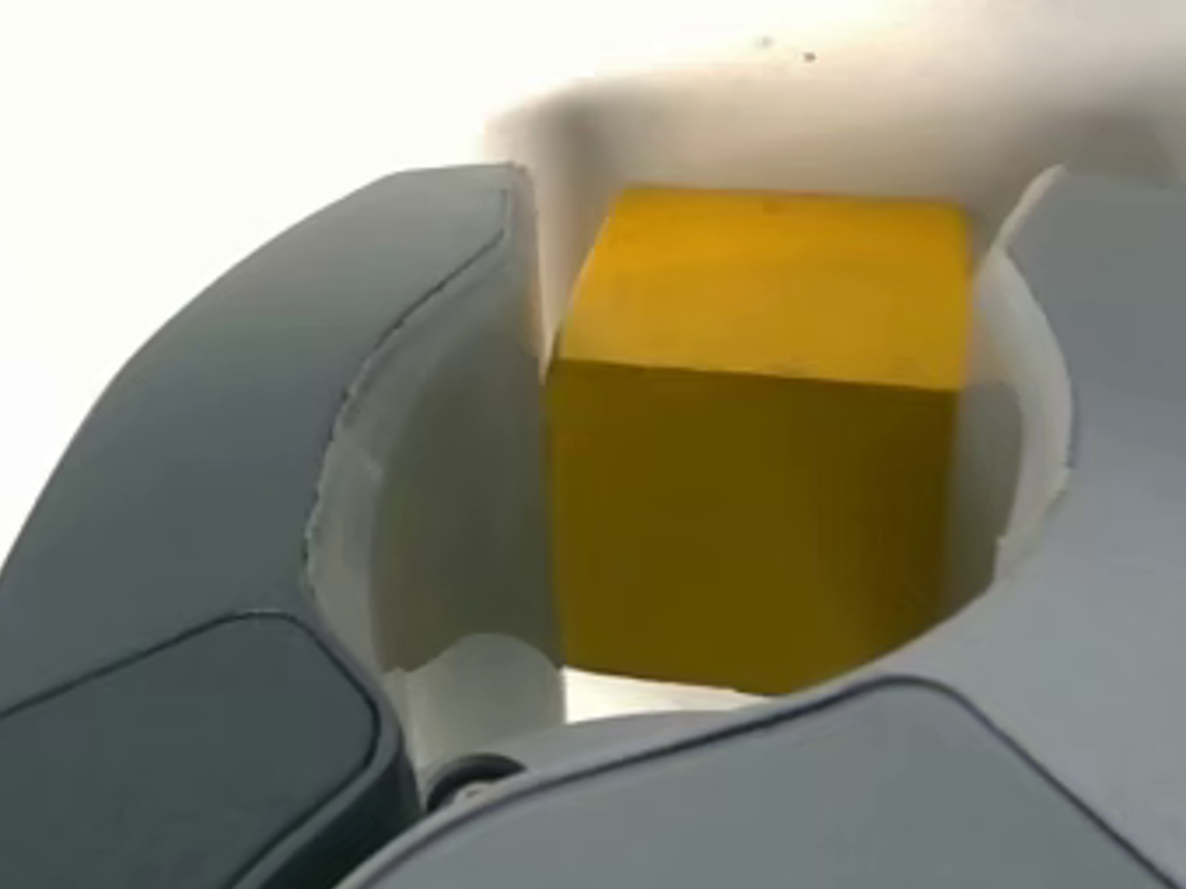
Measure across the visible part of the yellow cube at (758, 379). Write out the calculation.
True size ≈ 5.4 cm
Endpoints: (740, 687), (769, 194)
Size in the image = √((769 − 740)² + (687 − 194)²) = 494 px
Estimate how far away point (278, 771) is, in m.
0.067
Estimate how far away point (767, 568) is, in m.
0.127
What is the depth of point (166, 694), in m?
0.072
